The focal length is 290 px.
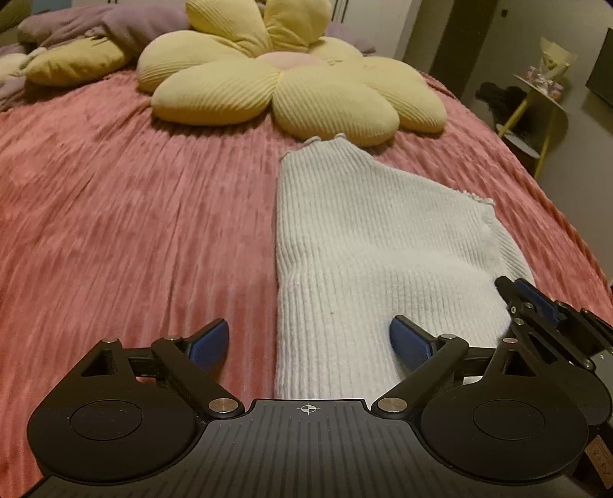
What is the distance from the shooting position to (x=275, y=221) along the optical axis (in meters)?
0.21

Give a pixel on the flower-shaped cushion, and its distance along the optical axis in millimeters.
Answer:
(290, 84), 298 millimeters

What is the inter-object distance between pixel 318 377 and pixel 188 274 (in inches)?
4.16

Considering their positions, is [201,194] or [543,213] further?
[543,213]

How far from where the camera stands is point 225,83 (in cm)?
27.7

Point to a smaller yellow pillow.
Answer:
(77, 63)

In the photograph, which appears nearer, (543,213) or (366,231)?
(366,231)

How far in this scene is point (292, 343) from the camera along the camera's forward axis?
13.4 cm

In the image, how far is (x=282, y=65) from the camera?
0.37m

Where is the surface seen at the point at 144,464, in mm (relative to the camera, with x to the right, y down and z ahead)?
(-32, 41, 37)

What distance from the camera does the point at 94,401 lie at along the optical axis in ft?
0.17

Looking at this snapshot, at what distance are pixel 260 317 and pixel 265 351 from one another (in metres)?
0.02

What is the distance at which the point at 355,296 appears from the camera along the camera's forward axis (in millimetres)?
150

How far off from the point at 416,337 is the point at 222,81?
1.048 ft

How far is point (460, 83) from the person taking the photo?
91.76 inches

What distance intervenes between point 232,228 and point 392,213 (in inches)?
4.64

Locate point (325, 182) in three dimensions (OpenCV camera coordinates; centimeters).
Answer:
(1.4, -5.3, 21.1)

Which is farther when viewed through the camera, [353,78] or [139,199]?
[353,78]

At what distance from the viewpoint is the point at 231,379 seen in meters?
0.14
